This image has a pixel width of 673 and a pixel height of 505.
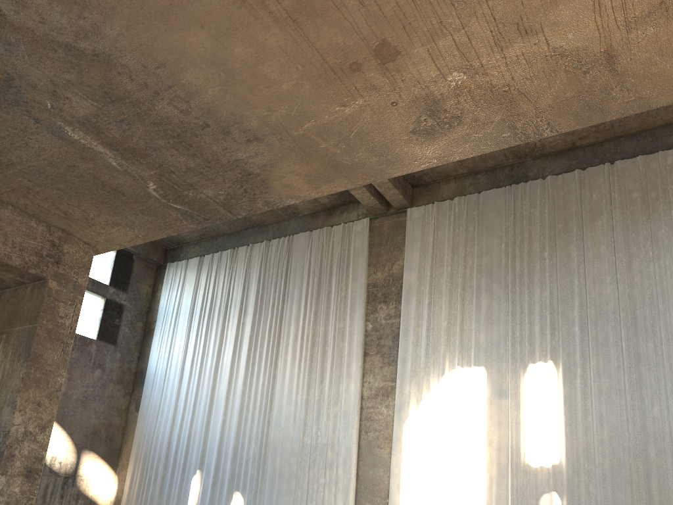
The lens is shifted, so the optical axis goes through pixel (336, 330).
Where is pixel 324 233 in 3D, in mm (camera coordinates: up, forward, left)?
(2661, 15766, 314)

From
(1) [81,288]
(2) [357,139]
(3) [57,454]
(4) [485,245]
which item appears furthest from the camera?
(3) [57,454]

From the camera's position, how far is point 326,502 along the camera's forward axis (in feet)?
43.1

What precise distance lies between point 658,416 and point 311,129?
346 inches

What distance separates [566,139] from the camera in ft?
41.2

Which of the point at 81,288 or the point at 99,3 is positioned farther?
the point at 81,288

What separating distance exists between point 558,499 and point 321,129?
888 cm

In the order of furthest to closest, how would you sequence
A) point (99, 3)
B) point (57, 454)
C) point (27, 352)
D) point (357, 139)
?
point (57, 454) → point (27, 352) → point (357, 139) → point (99, 3)

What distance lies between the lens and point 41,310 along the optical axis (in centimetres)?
608

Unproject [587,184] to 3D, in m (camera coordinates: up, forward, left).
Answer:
(3.09, 12.22, -5.31)

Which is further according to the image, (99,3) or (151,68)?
(151,68)

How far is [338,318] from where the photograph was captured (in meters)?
14.6

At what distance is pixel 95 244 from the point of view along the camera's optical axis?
6.64m

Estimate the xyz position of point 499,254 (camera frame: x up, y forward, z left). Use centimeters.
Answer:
(170, 1282, -361)

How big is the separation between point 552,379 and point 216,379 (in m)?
9.13

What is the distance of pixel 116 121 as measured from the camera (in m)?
4.45

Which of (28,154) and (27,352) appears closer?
(28,154)

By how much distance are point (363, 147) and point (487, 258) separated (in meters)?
9.02

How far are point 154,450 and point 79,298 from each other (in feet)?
36.6

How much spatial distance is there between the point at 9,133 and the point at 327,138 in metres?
2.63

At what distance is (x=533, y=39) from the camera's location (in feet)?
11.1

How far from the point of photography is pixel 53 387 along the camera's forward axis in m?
6.11

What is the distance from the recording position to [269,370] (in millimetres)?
15305
